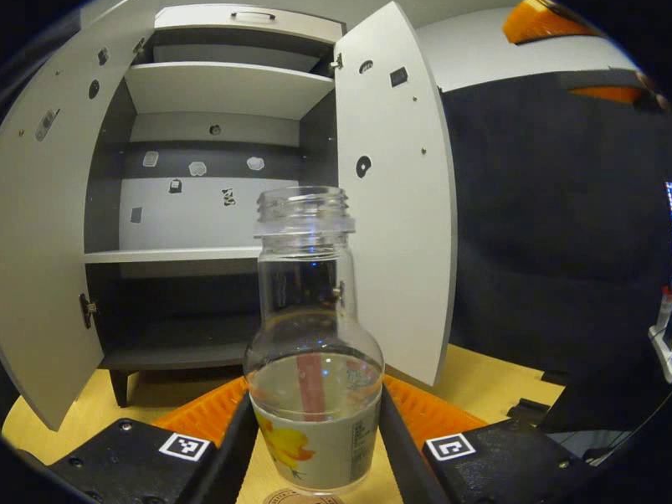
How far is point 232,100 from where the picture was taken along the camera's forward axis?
56.2 cm

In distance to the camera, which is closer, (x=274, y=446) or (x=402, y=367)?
(x=274, y=446)

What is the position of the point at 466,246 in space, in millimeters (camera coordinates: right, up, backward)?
(493, 26, -924)

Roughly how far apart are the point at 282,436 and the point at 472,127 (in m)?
1.39

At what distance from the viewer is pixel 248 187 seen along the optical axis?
66.9 centimetres

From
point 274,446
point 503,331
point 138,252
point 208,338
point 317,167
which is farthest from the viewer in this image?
point 503,331

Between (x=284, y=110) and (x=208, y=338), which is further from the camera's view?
(x=284, y=110)

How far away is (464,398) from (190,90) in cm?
98.9

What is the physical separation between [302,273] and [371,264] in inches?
12.96

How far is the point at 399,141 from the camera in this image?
0.34 metres

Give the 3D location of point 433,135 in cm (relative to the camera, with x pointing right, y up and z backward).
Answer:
(12.2, 16.2, -28.5)

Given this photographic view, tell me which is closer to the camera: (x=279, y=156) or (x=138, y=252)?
(x=138, y=252)

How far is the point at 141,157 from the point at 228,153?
0.811 feet

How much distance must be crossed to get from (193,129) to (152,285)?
1.579 ft

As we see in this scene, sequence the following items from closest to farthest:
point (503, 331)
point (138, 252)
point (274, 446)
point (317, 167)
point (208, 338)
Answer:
point (274, 446) < point (138, 252) < point (208, 338) < point (317, 167) < point (503, 331)

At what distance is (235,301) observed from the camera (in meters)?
0.63

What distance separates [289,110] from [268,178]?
0.24 m

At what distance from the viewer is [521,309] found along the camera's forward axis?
3.186ft

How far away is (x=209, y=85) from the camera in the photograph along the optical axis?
0.46 meters

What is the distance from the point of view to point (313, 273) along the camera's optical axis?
0.09m

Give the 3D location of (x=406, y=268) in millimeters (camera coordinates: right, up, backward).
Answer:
(94, -24, -347)

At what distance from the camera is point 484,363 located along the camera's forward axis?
0.54 metres

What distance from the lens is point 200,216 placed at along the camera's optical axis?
24.20 inches
